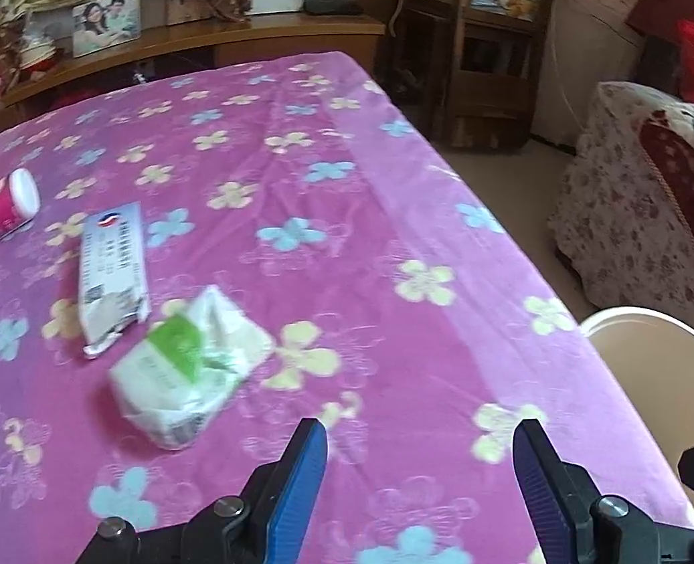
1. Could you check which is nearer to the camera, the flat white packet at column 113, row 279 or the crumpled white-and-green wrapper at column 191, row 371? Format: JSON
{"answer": "crumpled white-and-green wrapper"}
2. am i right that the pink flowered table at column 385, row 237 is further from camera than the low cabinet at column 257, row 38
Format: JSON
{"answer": false}
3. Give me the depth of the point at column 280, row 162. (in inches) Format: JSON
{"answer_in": 13.7}
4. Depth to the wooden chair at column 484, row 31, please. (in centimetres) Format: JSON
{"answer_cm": 112.8}
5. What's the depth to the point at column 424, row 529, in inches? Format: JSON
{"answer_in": 5.7}
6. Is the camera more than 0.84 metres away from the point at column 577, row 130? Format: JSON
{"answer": true}
